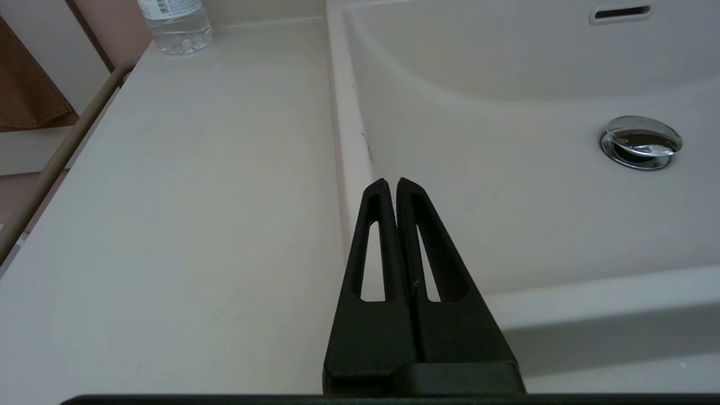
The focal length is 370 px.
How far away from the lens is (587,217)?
313 mm

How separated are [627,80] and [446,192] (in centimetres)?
26.8

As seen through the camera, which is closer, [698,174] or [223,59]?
[698,174]

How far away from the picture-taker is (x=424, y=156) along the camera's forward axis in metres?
0.369

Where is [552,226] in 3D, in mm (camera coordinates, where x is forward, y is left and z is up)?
(308, -164, -16)

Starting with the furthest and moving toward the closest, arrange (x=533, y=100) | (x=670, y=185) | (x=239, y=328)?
(x=533, y=100)
(x=670, y=185)
(x=239, y=328)

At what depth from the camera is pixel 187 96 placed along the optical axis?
42.3 cm

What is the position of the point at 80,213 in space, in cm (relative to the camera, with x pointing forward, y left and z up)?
(32.4, 24.7, -0.5)

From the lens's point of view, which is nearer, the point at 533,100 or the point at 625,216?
the point at 625,216

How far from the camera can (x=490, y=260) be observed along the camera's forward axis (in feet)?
0.957

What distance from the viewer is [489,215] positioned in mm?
320

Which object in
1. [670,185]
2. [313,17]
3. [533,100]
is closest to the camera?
[670,185]

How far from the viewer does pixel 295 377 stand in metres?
0.227

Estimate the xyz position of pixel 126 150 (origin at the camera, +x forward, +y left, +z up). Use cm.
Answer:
(36.9, 23.4, 5.8)

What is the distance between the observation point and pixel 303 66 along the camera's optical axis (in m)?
0.455

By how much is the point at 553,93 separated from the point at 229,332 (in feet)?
1.355

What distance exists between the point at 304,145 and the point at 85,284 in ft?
0.701

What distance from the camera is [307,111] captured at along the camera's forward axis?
15.69 inches

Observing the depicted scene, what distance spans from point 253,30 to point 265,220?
1.144ft

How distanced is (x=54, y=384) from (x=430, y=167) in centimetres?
32.9

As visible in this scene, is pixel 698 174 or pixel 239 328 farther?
pixel 698 174

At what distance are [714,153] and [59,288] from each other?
589mm

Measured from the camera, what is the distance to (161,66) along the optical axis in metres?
0.472
